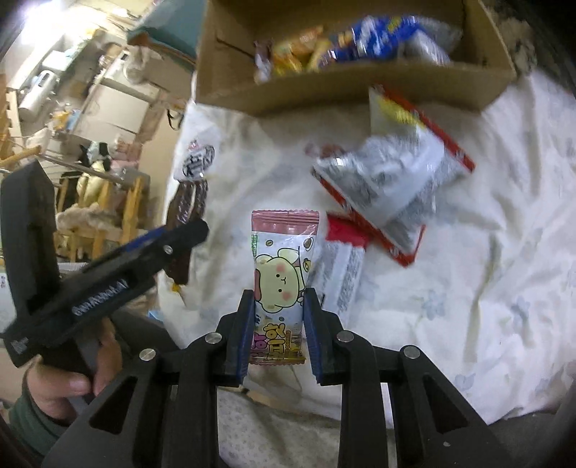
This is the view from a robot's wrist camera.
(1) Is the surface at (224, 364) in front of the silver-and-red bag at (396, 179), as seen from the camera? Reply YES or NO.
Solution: YES
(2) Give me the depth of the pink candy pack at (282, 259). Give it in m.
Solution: 0.118 meters
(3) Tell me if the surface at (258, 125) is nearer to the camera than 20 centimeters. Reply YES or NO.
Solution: NO
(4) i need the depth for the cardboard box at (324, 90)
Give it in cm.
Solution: 16.0 centimeters
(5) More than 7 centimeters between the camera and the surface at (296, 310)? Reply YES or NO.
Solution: YES
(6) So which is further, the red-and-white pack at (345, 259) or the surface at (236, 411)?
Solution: The surface at (236, 411)
